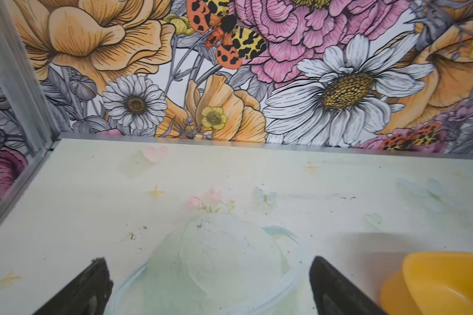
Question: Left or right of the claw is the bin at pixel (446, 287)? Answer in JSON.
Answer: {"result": "right"}

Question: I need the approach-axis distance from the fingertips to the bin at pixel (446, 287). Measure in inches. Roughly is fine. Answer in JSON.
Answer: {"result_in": 5}

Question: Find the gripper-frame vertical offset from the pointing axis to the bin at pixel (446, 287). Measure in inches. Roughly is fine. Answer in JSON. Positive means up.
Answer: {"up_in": -8}

